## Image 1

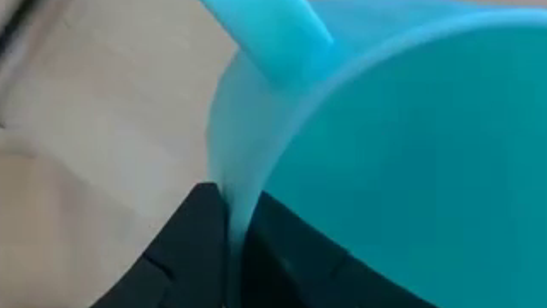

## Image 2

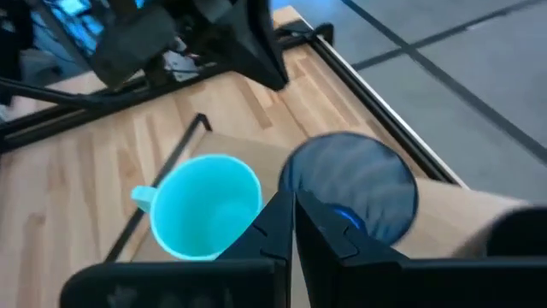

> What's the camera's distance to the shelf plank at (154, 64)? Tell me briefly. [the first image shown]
Its depth is about 262mm.
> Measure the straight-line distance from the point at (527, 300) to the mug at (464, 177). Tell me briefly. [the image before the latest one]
I'd say 31mm.
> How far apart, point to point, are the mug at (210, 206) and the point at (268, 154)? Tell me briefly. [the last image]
Best guess: 102mm.
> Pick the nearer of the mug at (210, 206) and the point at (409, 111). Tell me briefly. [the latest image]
Looks like the mug at (210, 206).
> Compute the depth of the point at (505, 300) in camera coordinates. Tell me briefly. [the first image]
Approximately 143mm.
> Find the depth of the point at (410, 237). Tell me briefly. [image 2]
Its depth is about 267mm.
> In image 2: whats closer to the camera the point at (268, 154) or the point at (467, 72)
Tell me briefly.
The point at (268, 154) is in front.
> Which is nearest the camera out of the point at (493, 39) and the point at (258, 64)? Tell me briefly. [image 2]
It's the point at (258, 64).
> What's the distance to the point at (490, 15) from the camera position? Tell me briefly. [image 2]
2111mm, roughly.
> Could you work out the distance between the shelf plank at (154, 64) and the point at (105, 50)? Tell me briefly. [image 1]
My estimate is 26mm.
